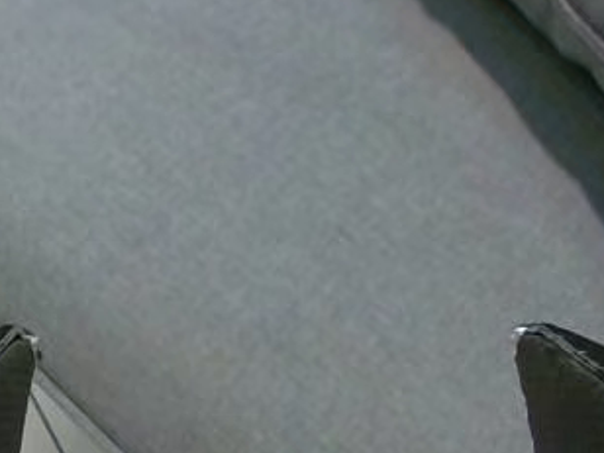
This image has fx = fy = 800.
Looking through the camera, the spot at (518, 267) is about 33 cm away.
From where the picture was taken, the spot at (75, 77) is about 38 cm away.
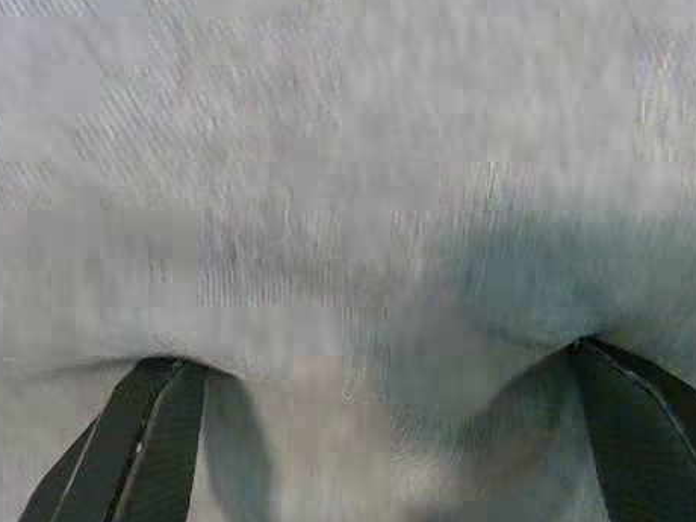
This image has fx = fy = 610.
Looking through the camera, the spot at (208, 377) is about 10 cm away.
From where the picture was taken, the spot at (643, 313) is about 9 cm away.
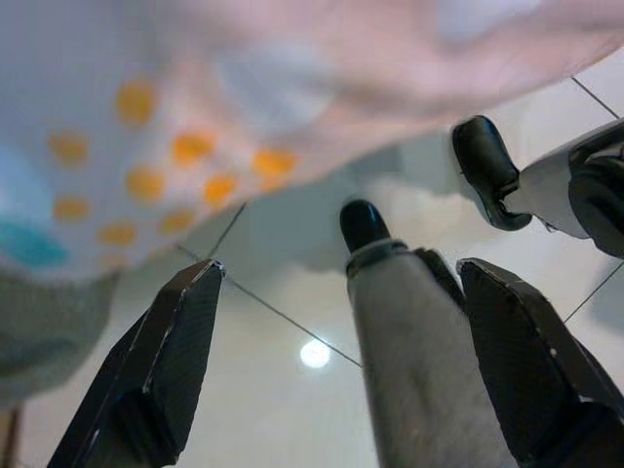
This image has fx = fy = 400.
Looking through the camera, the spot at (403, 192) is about 65 cm away.
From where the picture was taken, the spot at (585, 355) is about 7 cm away.
